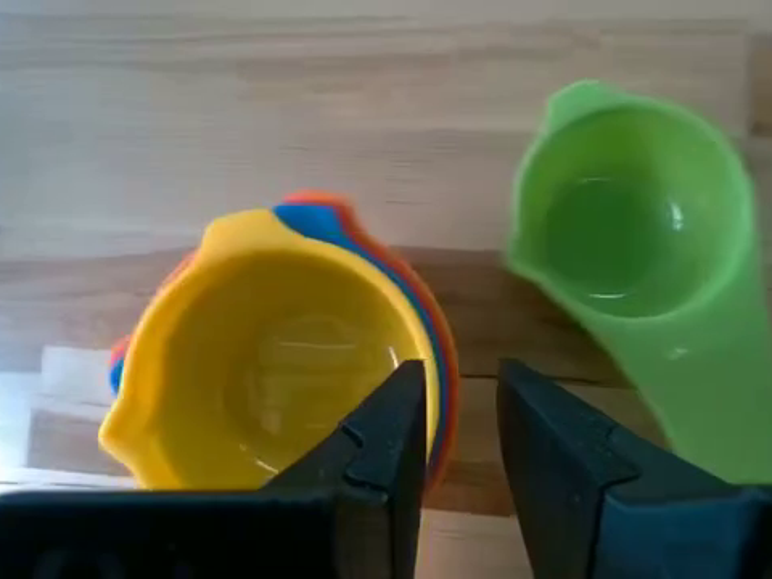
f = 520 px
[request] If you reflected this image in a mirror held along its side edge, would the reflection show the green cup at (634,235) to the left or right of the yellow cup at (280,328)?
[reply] left
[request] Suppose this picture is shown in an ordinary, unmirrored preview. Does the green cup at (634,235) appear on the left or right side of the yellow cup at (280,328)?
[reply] right
